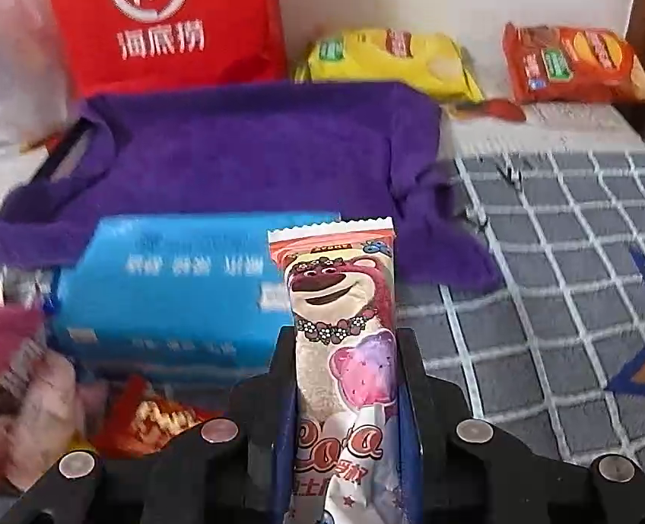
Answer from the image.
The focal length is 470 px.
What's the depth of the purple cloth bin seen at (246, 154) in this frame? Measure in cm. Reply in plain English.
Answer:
From the viewpoint of this photo, the purple cloth bin seen at (246, 154) is 39.8 centimeters away.
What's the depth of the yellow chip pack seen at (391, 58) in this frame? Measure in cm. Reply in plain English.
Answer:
From the viewpoint of this photo, the yellow chip pack seen at (391, 58) is 44.0 centimeters away.
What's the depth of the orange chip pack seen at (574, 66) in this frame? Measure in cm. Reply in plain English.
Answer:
From the viewpoint of this photo, the orange chip pack seen at (574, 66) is 43.3 centimeters away.
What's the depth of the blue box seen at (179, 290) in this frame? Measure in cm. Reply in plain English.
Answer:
From the viewpoint of this photo, the blue box seen at (179, 290) is 23.0 centimeters away.
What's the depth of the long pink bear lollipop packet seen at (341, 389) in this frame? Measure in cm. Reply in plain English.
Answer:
From the viewpoint of this photo, the long pink bear lollipop packet seen at (341, 389) is 9.5 centimeters away.
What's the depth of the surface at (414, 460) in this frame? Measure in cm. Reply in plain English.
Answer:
From the viewpoint of this photo, the surface at (414, 460) is 7.8 centimeters away.
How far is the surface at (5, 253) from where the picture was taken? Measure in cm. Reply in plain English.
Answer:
The camera sees the surface at (5, 253) at a depth of 31.3 centimeters.
